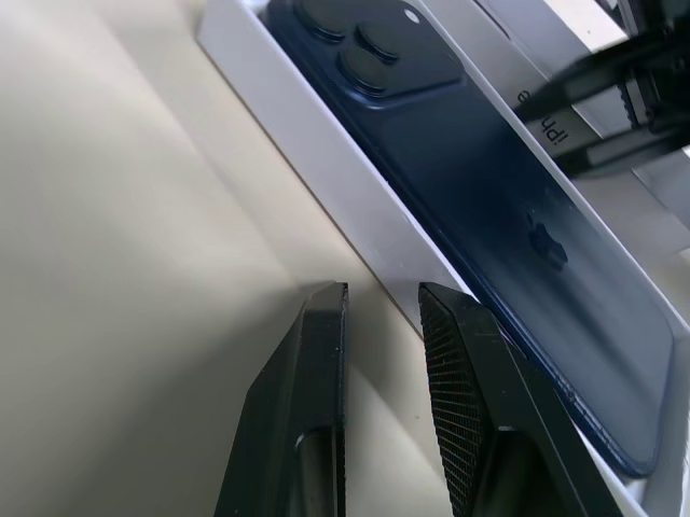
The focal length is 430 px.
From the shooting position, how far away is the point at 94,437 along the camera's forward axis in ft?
0.225

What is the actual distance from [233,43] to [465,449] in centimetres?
10.6

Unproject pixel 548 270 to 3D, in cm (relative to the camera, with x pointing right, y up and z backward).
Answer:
(5.4, -0.3, -11.4)

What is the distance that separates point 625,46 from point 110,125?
0.188 m

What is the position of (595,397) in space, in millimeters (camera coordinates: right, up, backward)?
(59, -33, -100)

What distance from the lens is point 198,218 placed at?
96mm

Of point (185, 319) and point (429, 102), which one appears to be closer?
point (185, 319)

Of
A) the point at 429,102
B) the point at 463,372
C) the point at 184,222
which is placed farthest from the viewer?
the point at 429,102

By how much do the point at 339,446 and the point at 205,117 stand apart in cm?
9.0

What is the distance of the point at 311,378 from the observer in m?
0.064

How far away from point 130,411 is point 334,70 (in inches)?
3.40

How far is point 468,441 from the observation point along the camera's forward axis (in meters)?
0.064

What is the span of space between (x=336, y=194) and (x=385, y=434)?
0.058 metres

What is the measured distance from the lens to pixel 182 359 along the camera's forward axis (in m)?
0.080

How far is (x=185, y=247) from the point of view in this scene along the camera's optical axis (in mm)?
91

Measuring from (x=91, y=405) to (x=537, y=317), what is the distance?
0.095 m

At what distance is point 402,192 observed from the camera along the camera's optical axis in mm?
99

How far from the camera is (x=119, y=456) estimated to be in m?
0.069

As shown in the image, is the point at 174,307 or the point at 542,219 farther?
the point at 542,219

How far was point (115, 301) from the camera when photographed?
0.259 feet

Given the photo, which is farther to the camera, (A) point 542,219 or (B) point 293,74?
(A) point 542,219

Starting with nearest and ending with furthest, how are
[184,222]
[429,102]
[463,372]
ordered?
1. [463,372]
2. [184,222]
3. [429,102]

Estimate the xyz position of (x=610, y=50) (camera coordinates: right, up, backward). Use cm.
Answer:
(10.6, 8.6, -16.9)
